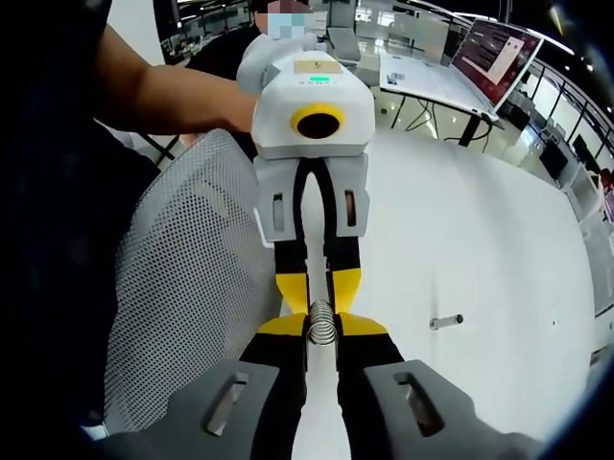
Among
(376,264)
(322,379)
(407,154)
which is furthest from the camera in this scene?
(407,154)

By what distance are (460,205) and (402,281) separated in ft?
0.68

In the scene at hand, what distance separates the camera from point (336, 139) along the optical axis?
11.6 centimetres

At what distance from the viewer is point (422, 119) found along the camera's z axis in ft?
6.25

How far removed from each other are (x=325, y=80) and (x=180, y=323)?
0.732 ft

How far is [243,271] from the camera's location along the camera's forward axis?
0.759ft

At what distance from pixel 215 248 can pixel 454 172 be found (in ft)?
1.53

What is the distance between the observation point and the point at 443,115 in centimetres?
199.8

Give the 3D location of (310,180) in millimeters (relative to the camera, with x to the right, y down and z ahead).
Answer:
(-8, -81, 341)

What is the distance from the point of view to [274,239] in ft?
0.43

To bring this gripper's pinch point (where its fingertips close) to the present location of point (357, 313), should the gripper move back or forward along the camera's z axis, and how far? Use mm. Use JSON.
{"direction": "forward", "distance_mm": 103}

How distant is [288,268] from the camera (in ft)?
0.44

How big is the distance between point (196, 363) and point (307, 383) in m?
0.13

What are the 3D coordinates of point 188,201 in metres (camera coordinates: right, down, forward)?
(-0.114, -0.024, 0.158)

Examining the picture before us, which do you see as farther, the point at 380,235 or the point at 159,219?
the point at 380,235

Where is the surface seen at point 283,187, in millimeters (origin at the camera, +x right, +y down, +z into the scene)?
(-21, -27, 134)

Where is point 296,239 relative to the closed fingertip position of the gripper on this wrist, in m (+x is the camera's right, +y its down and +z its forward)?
(-0.016, -0.054, 0.007)

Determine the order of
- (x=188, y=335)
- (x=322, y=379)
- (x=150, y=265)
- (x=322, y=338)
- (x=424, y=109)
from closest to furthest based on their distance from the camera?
1. (x=322, y=338)
2. (x=150, y=265)
3. (x=188, y=335)
4. (x=322, y=379)
5. (x=424, y=109)

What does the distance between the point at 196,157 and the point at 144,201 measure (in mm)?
63

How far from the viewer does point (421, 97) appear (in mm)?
286

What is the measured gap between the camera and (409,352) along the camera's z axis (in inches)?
7.79

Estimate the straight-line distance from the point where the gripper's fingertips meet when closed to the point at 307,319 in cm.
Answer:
2.0

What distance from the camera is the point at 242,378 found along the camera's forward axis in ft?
0.17

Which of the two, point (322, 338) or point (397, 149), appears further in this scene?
point (397, 149)

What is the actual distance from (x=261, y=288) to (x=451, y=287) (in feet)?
0.88

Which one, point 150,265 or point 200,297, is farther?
point 200,297

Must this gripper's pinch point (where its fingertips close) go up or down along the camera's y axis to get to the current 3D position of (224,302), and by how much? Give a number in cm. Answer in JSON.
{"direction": "down", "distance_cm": 2.2}
